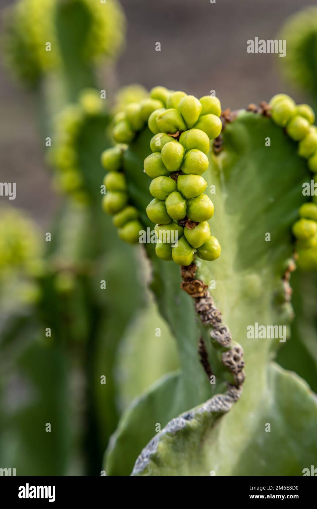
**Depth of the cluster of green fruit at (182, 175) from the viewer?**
248 mm.

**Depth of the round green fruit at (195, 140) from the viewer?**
247 mm.

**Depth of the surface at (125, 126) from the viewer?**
276 mm.

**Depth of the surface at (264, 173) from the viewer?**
283 mm.

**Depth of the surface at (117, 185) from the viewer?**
286 mm.

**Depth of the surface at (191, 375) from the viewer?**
294 mm.

